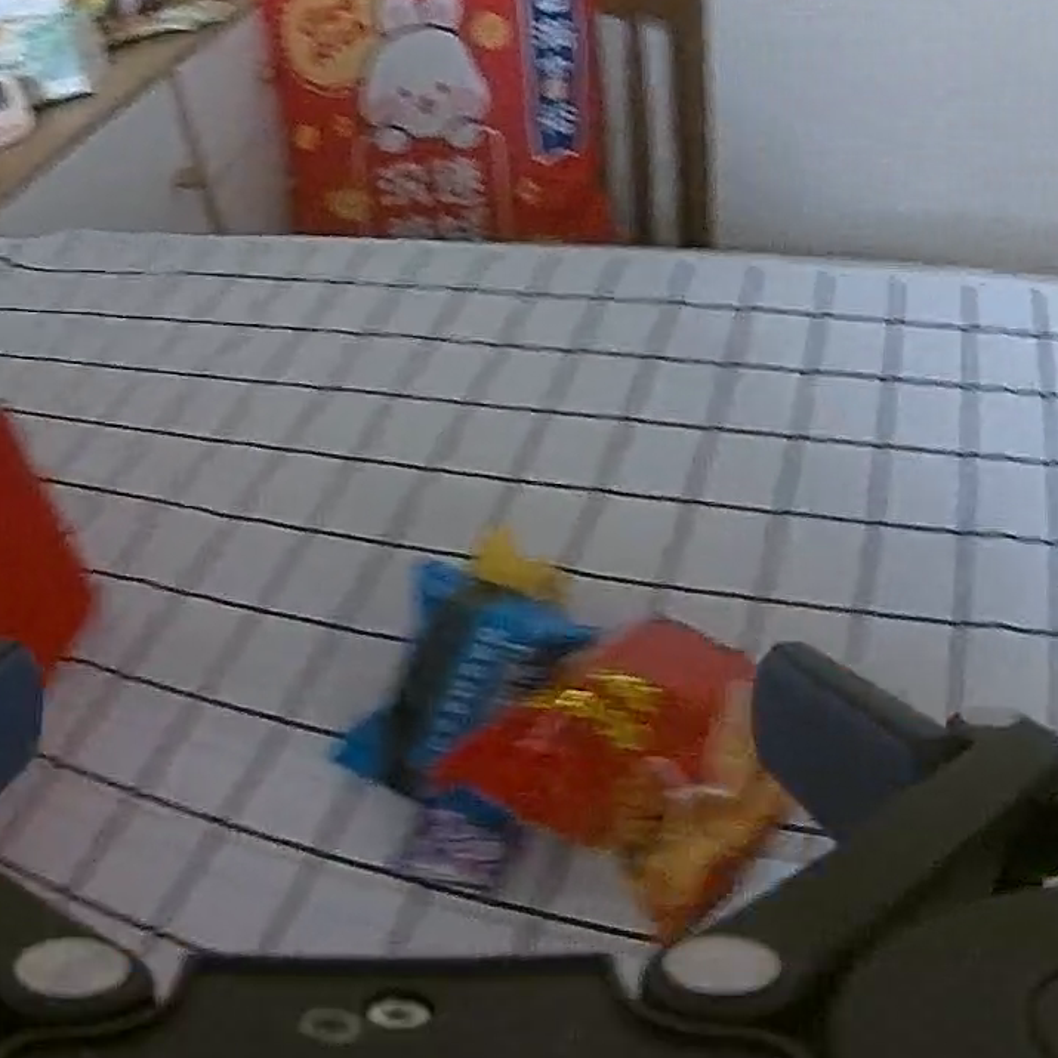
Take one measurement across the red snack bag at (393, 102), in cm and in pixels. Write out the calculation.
True size ≈ 33.6 cm
Endpoints: (281, 110), (598, 90)
Size in the image = √((598 - 281)² + (110 - 90)²) = 318 px
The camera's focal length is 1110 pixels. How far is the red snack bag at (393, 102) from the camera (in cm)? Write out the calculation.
Distance = focal length · true size / size in the image = 1110 · 33.6 / 318 = 117.3 cm
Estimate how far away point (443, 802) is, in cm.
33.1
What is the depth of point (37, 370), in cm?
62.4
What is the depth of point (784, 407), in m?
0.469
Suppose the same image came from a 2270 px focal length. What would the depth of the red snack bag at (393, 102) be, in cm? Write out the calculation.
Distance = focal length · true size / size in the image = 2270 · 33.6 / 318 = 239.8 cm
